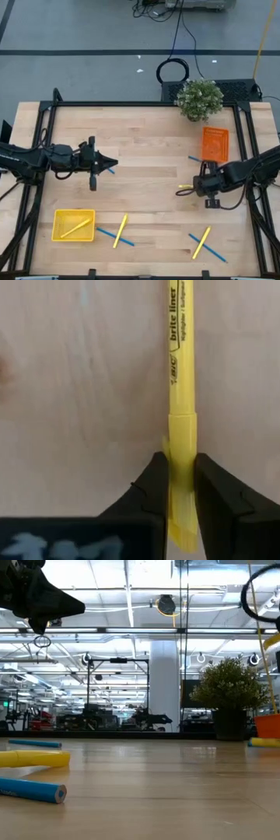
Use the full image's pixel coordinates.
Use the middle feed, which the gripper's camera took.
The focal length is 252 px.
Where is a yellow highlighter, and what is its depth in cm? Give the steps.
Position in the image: (179, 381)
Endpoints: (168, 416), (197, 415)
Apparent size = sqrt((197 - 168)^2 + (416 - 415)^2) = 29 px
Real size: about 1.2 cm
Depth = focal length * real size / apparent size = 252 * 1.2 / 29 = 10.4 cm
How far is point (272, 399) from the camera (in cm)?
11.5
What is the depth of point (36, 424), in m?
0.104
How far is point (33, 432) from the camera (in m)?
0.104
